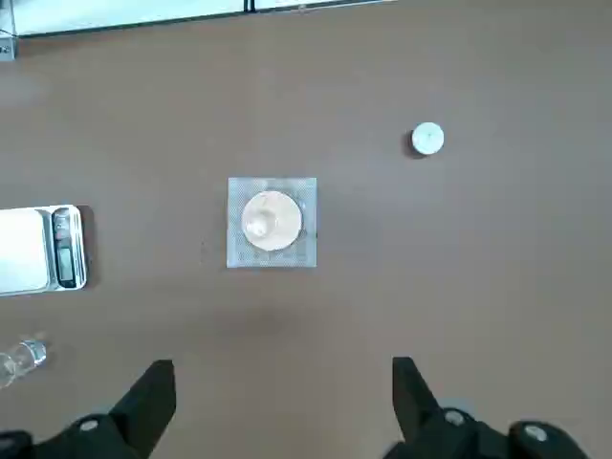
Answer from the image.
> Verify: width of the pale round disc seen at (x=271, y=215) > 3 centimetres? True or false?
true
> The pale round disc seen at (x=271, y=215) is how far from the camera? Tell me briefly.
The distance between the lens and the pale round disc seen at (x=271, y=215) is 51.3 centimetres.
